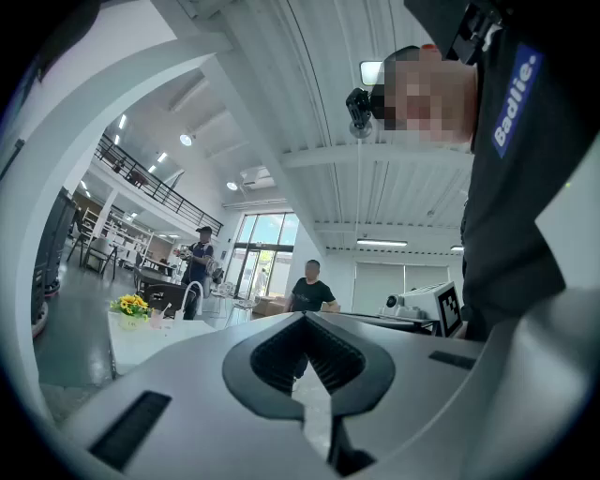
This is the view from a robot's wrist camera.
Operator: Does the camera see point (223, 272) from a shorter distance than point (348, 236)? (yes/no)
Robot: No.
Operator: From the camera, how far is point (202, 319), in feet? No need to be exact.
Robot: Around 8 ft.
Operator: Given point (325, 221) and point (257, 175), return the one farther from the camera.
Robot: Point (257, 175).
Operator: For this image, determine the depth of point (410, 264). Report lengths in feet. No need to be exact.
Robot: Around 13 ft.
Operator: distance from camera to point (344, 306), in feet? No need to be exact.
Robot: Around 14 ft.
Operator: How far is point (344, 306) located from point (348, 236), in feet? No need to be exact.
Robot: Around 7 ft.
